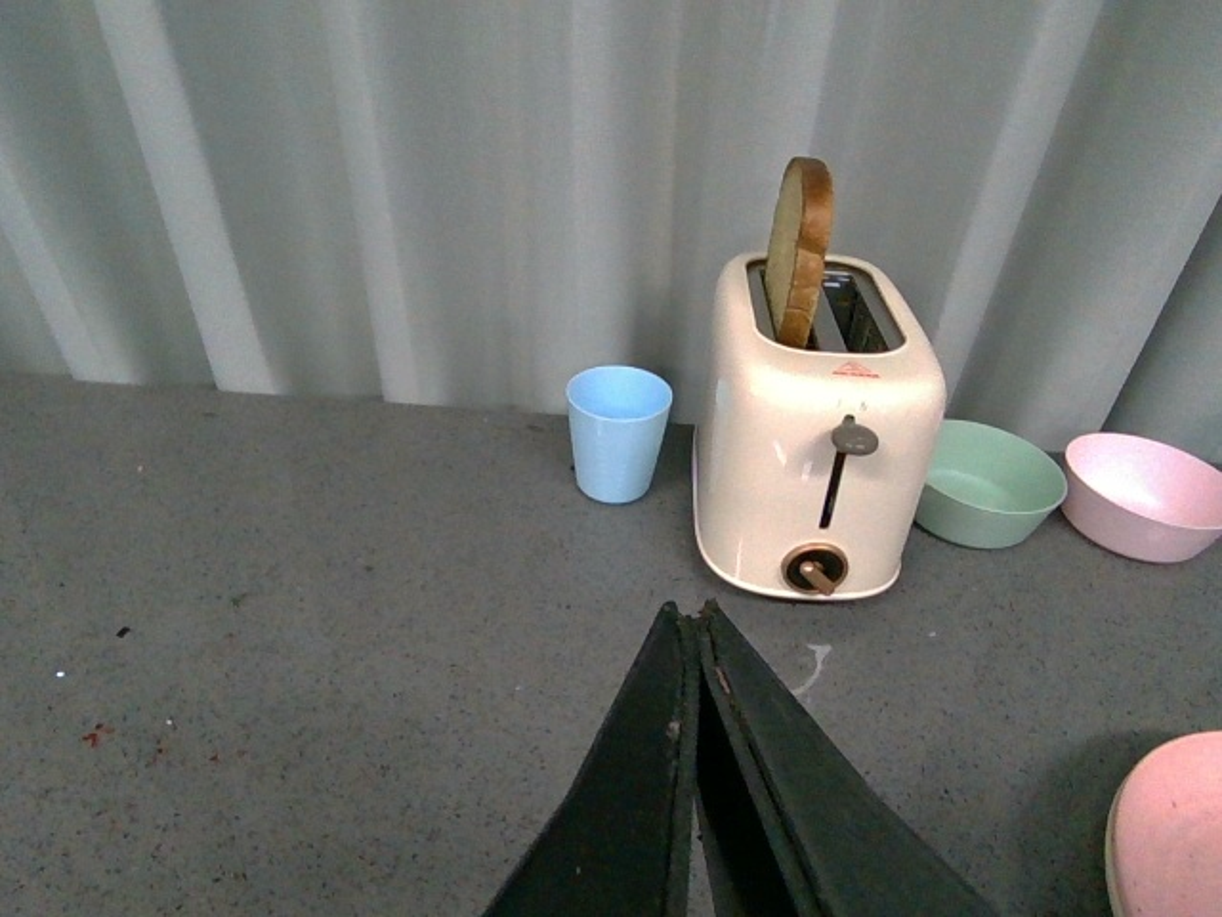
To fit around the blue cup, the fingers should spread 67mm.
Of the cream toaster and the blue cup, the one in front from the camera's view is the cream toaster.
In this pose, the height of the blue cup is 83mm.
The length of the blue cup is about 109mm.
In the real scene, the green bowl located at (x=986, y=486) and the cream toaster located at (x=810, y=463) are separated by 277mm, point to point.
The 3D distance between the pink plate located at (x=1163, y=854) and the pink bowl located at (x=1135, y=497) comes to 343mm.
